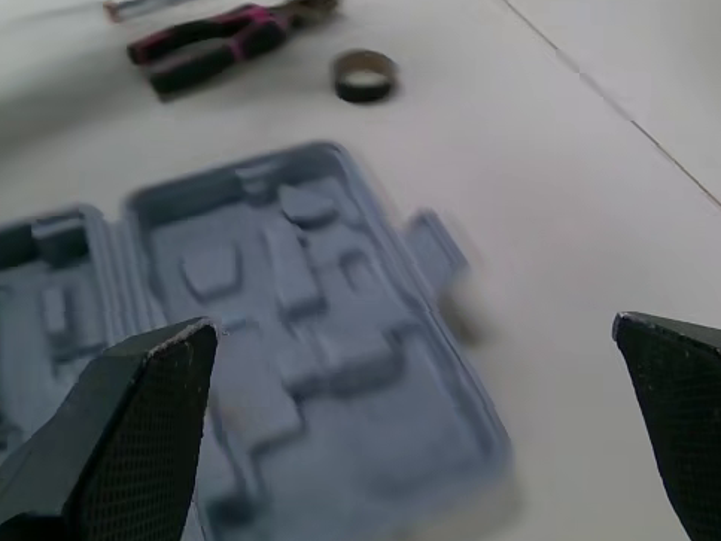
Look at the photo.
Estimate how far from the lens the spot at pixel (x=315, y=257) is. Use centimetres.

Roughly 28.3 cm

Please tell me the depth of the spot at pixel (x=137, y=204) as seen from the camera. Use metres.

Roughly 0.297 m

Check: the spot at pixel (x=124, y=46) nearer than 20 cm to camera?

Nope

